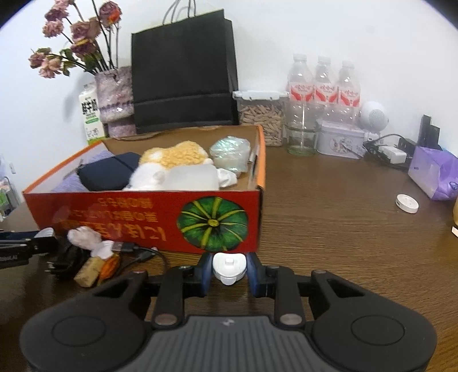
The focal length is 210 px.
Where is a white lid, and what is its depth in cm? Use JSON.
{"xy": [229, 266], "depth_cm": 12.0}
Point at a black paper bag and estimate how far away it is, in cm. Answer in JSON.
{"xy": [185, 80], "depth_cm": 41.5}
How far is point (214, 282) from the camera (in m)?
0.17
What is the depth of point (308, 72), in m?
0.41
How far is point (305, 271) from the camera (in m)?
0.17
